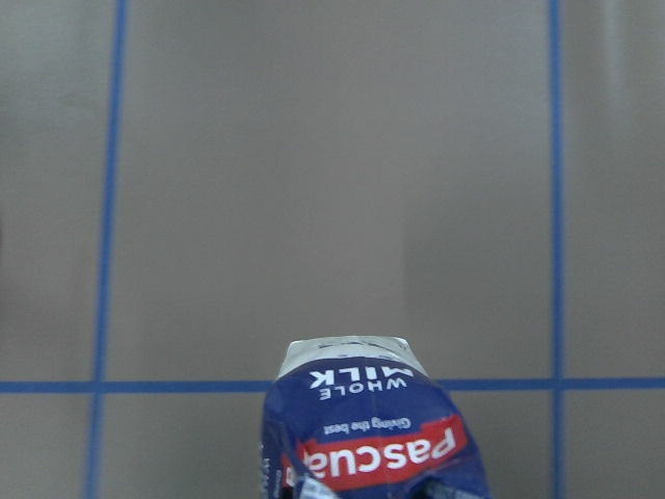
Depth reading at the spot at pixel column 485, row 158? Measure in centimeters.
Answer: 44 centimeters
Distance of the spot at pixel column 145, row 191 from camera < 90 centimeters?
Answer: Yes
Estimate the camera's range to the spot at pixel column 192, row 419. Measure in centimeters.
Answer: 42 centimeters
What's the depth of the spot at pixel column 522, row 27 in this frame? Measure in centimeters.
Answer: 45 centimeters
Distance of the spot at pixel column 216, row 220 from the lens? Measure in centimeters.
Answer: 43 centimeters
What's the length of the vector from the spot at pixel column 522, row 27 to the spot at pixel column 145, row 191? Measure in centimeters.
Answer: 38 centimeters
